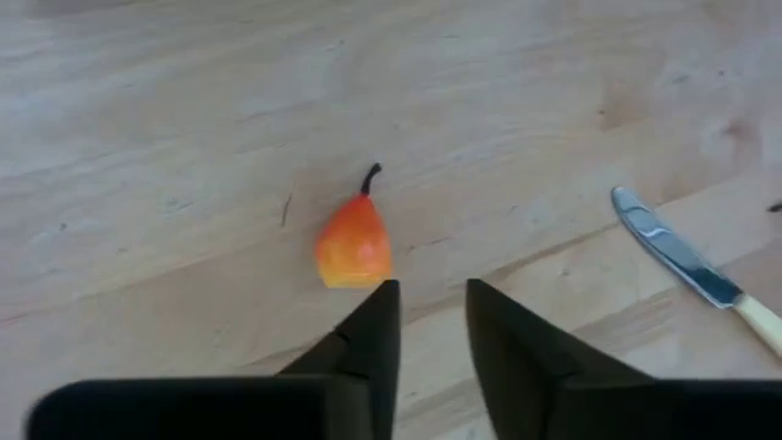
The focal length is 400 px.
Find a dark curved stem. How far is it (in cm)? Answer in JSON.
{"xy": [375, 169], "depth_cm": 16.5}
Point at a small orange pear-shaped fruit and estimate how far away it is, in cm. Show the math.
Pixel: (354, 248)
Opposite edges: (322, 231), (383, 224)
Span in the image = √((383 − 322)² + (231 − 224)²) = 61 px
Actual span ≈ 2.3 cm
Distance = focal length × actual span / span in the image = 400 × 2.3 / 61 = 15.1 cm
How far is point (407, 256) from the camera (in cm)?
17.5
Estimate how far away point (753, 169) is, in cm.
22.1
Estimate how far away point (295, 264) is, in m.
0.162
